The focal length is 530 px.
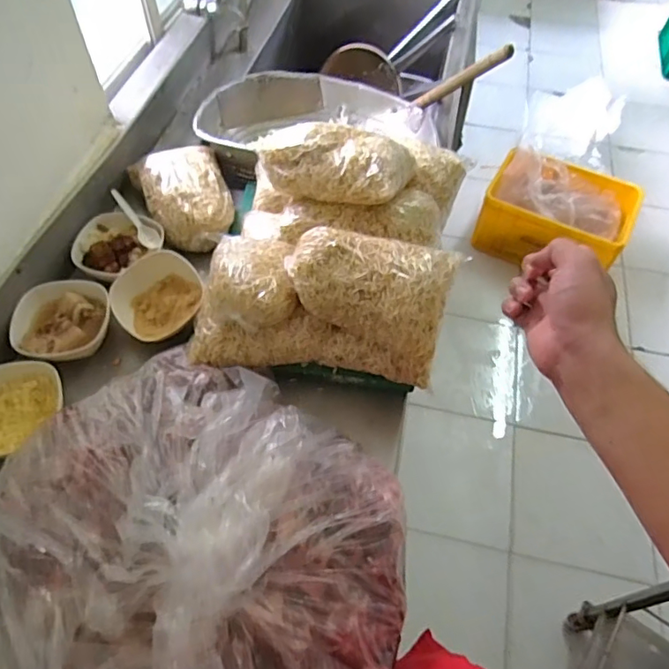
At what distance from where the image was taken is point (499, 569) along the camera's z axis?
4.782ft

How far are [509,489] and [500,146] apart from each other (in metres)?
1.469

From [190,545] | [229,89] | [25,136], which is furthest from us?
[229,89]

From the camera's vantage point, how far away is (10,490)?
1.861ft

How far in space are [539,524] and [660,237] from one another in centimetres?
150.9

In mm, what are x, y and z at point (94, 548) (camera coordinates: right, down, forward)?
(-235, 210, 523)

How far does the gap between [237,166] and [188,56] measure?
0.350 meters

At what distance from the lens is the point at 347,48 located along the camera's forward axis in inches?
62.98

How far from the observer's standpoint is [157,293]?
2.807ft

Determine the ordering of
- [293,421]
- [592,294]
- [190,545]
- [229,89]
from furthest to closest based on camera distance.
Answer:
[229,89], [293,421], [190,545], [592,294]

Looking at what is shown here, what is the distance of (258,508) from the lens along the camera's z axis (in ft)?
1.657

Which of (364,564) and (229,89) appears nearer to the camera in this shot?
(364,564)

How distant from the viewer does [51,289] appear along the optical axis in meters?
0.820

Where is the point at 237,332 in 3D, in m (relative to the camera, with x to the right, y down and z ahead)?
(-0.134, -0.003, 0.743)

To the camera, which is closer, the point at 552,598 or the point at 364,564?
the point at 364,564

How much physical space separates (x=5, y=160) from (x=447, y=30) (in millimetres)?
1192

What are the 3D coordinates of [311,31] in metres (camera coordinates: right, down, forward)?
(-0.071, -0.917, 1.617)

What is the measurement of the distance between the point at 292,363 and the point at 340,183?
25.8cm

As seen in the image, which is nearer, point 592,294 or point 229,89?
point 592,294

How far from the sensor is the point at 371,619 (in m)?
0.586

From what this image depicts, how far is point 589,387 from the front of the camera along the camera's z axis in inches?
15.99

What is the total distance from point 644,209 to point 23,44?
2.464 meters

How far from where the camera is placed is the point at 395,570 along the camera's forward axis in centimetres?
61.9
